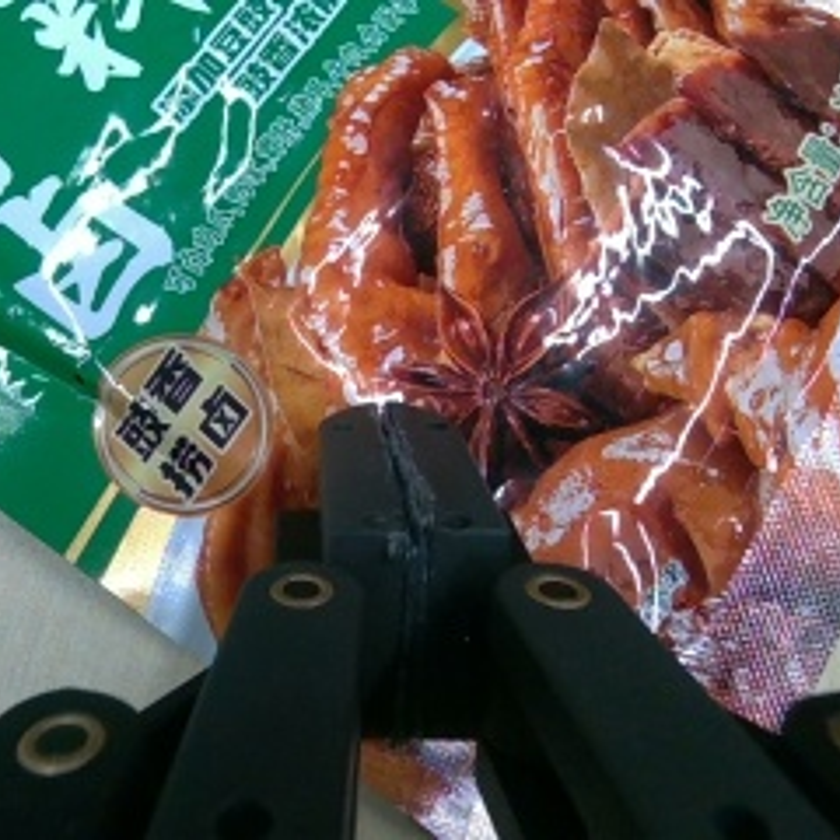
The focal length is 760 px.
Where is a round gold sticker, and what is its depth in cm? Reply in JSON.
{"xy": [180, 425], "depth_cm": 10.8}
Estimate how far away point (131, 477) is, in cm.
10.7
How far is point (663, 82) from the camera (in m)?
0.120
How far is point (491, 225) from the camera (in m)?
0.114
